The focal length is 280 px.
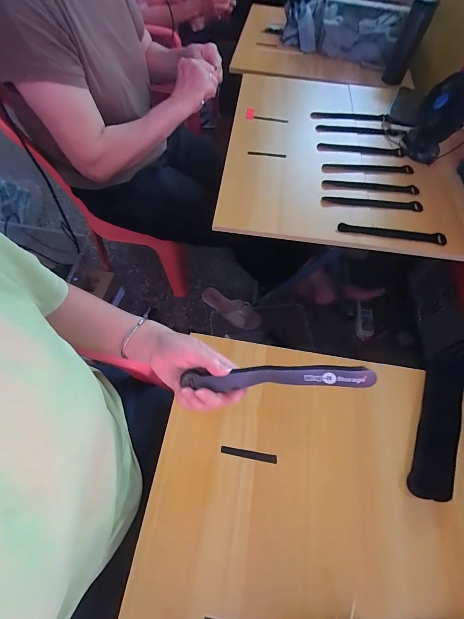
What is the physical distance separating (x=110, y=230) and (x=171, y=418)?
71.9 centimetres

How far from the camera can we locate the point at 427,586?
312 mm

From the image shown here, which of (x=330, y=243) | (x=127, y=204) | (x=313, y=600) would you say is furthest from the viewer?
(x=127, y=204)

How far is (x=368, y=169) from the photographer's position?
64.5 cm

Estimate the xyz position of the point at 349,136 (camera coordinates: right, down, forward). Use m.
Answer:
(0.292, -0.428, 0.705)

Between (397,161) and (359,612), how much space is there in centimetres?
80.8

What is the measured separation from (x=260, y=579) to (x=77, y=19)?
1031 millimetres

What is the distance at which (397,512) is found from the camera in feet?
1.175

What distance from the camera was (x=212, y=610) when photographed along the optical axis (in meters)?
0.331

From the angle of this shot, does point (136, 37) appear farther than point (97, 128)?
Yes

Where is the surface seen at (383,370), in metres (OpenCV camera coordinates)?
(0.229, 0.093, 0.431)

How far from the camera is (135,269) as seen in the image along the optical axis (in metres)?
1.238

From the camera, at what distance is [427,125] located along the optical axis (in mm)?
690

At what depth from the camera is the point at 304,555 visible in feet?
1.172

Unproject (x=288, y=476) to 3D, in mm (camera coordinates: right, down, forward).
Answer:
(83, 244, 417)

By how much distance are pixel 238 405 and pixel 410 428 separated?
0.242 meters

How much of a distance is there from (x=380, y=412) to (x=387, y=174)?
20.57 inches

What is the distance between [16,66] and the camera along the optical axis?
0.605m

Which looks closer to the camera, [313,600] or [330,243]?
[313,600]

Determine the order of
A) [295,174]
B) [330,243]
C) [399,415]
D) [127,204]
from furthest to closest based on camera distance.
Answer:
[127,204]
[295,174]
[330,243]
[399,415]

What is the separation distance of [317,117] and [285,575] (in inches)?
36.20

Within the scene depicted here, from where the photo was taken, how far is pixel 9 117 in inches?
27.54

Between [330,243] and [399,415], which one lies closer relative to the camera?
[399,415]
